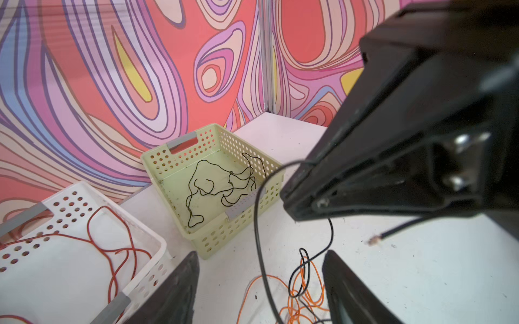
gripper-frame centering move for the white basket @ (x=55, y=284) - left: 343 mm, down: 223 mm
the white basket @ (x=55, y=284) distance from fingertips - 428 mm
